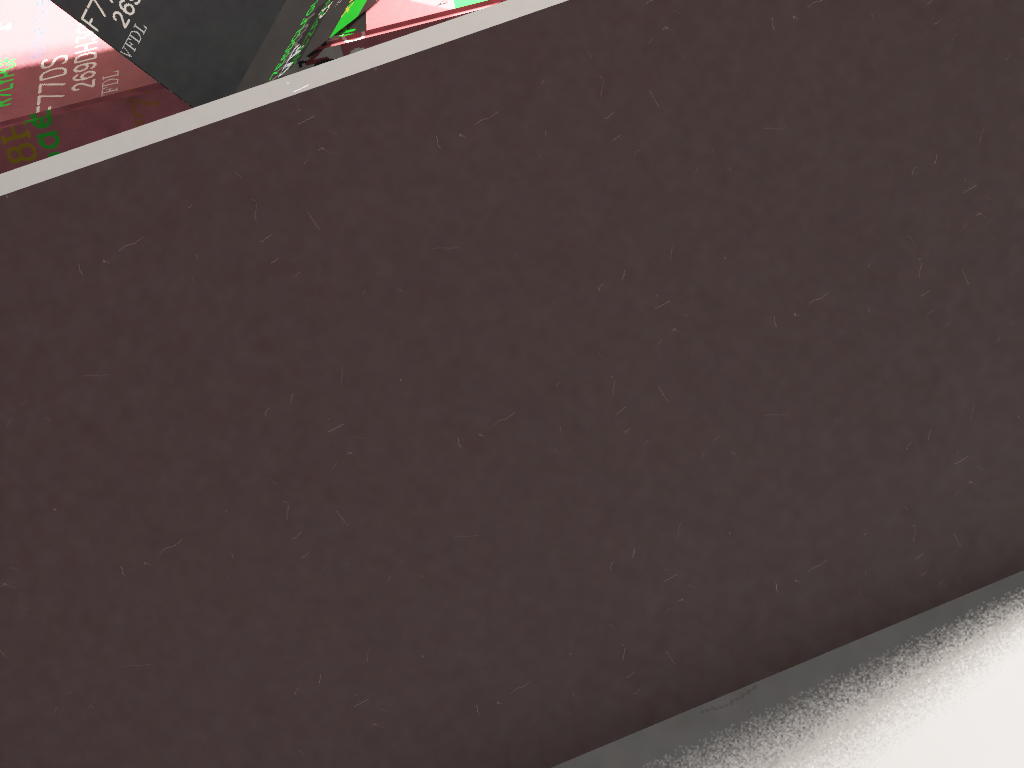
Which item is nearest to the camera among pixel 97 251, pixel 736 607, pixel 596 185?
pixel 97 251

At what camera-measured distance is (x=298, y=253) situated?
0.676 metres

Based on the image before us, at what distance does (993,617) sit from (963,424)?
1.78 inches

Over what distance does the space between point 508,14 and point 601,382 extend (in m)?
0.083

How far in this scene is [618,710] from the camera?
30.65 inches

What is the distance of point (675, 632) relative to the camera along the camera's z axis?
2.540ft

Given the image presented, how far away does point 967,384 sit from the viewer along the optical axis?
2.546 feet

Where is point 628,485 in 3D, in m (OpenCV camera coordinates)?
(0.021, 0.018, 0.746)

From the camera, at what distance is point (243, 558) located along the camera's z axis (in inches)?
27.89

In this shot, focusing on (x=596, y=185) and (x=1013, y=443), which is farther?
(x=1013, y=443)

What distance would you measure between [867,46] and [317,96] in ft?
0.355

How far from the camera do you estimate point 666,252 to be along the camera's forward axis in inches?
28.25

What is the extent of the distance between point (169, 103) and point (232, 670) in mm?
122

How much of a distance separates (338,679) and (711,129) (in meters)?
0.120

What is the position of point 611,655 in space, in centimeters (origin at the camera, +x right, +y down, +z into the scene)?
(1.9, 5.1, 76.9)

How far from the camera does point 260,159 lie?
0.661m

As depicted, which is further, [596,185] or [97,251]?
[596,185]

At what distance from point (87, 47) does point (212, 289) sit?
0.144 metres

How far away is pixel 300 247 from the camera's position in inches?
26.60

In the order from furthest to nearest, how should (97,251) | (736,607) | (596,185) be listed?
(736,607), (596,185), (97,251)

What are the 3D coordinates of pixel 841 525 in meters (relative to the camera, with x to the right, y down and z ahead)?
(0.062, 0.027, 0.781)

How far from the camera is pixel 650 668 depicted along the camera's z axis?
0.776 metres

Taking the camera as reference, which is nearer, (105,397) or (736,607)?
(105,397)
